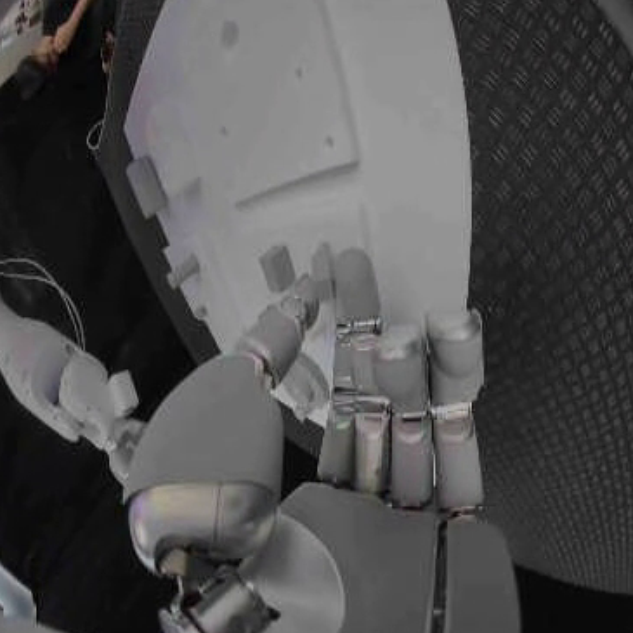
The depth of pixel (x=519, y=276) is 0.09 meters.
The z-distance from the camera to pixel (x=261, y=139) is 0.12 meters.
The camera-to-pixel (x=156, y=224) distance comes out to 0.32 meters.
